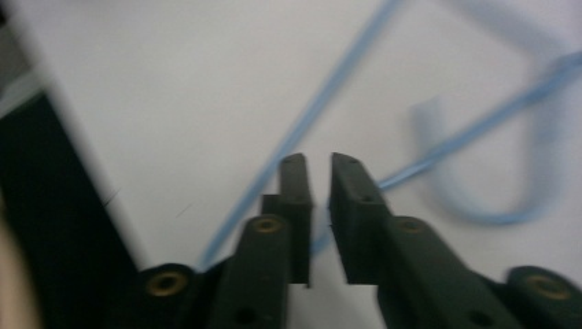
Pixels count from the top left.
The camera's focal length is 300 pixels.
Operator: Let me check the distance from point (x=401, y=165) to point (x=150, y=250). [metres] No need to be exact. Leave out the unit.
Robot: 0.13
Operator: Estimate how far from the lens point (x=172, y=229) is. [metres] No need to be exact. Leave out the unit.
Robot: 0.14
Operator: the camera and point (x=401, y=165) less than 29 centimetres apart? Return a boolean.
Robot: True
